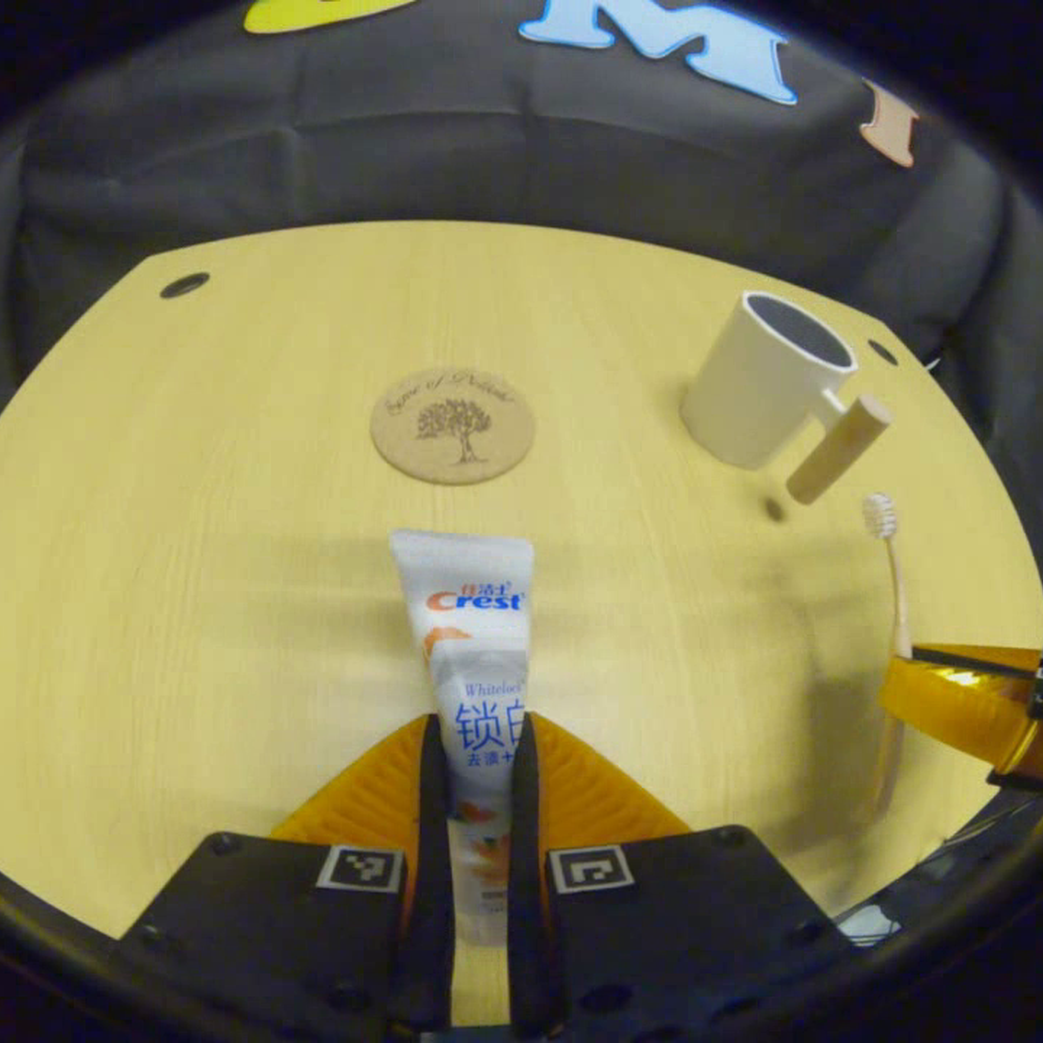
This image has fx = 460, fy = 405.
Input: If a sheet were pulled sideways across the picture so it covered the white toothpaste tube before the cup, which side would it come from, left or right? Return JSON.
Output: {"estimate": "left"}
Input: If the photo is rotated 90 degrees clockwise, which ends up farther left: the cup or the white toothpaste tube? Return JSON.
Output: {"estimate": "the white toothpaste tube"}
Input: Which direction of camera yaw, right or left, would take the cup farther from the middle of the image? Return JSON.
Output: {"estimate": "left"}
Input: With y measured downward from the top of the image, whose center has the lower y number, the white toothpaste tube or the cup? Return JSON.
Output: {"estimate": "the cup"}
